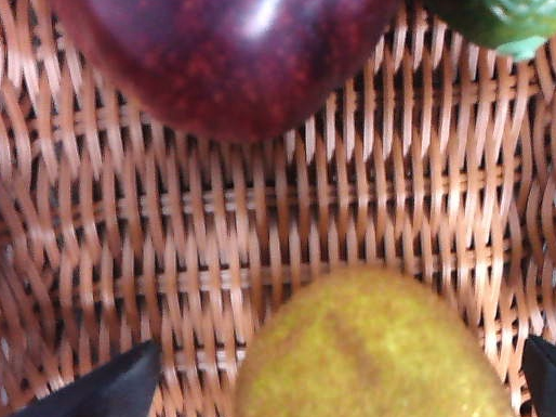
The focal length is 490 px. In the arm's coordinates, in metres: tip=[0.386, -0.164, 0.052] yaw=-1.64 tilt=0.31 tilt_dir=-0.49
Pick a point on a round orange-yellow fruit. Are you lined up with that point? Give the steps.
Round orange-yellow fruit: at (379, 390)
Where the gripper would land: (347, 351)
Error right in the image ≈ 0.002 m
Error up in the image ≈ 0.003 m
Image right, in the arm's axes = (cos(yaw), sin(yaw)) = (cos(-1.64), sin(-1.64)) = (-0.069, -0.998)
Image up, in the arm's axes = (-sin(yaw), cos(yaw)) = (0.998, -0.069)
Move = error right × image right + error up × image up = 0.002 × (-0.069, -0.998) + 0.003 × (0.998, -0.069) = (0.003, -0.002) m
Goal = tip + move = (0.386, -0.164) + (0.003, -0.002) = (0.389, -0.166) m
Length of the move = √(0.003² + (-0.002)²) = 0.004 m
Lined up (within 0.02 m)? 0.004 < 0.02, so yes
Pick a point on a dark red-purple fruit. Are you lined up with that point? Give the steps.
Dark red-purple fruit: at (222, 44)
Where the gripper would land: (347, 351)
Error right in the image ≈ -0.024 m
Error up in the image ≈ 0.061 m
Image right, in the arm's axes = (cos(yaw), sin(yaw)) = (cos(-1.64), sin(-1.64)) = (-0.069, -0.998)
Image up, in the arm's axes = (-sin(yaw), cos(yaw)) = (0.998, -0.069)
Move = error right × image right + error up × image up = -0.024 × (-0.069, -0.998) + 0.061 × (0.998, -0.069) = (0.063, 0.020) m
Goal = tip + move = (0.386, -0.164) + (0.063, 0.020) = (0.449, -0.144) m
Length of the move = √(0.063² + 0.020²) = 0.066 m
Lined up (within 0.02 m)? 0.066 ≥ 0.02, so no
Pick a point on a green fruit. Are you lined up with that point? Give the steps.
Green fruit: at (507, 4)
Where the gripper would land: (347, 351)
Error right in the image ≈ 0.028 m
Error up in the image ≈ 0.074 m
Image right, in the arm's axes = (cos(yaw), sin(yaw)) = (cos(-1.64), sin(-1.64)) = (-0.069, -0.998)
Image up, in the arm's axes = (-sin(yaw), cos(yaw)) = (0.998, -0.069)
Move = error right × image right + error up × image up = 0.028 × (-0.069, -0.998) + 0.074 × (0.998, -0.069) = (0.072, -0.033) m
Goal = tip + move = (0.386, -0.164) + (0.072, -0.033) = (0.458, -0.197) m
Length of the move = √(0.072² + (-0.033)²) = 0.079 m
Lined up (within 0.02 m)? 0.079 ≥ 0.02, so no
